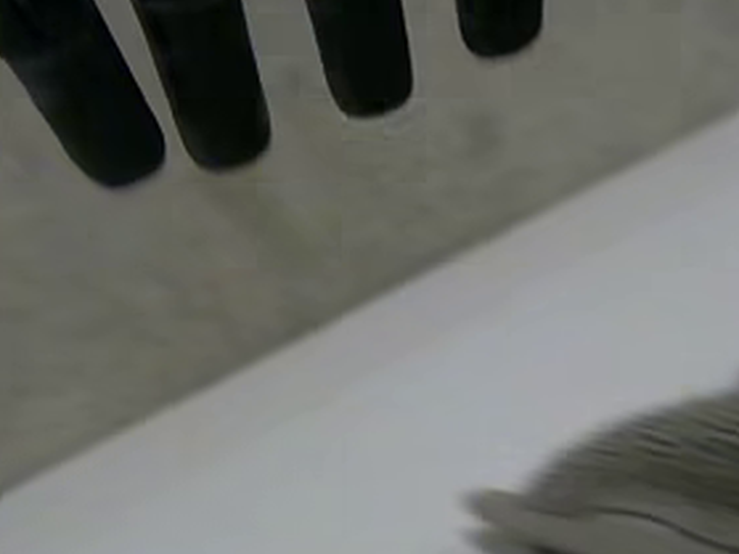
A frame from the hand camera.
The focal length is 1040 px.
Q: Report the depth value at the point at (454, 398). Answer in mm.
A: It's 467 millimetres away.
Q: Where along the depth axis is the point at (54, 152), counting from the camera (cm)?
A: It's roughly 64.9 centimetres from the lens.
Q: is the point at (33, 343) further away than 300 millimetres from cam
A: Yes
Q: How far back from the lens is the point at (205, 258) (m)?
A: The point at (205, 258) sits about 0.684 metres away.
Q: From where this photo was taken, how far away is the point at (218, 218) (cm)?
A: The camera is 68.6 centimetres from the point at (218, 218).
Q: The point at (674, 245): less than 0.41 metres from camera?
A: No
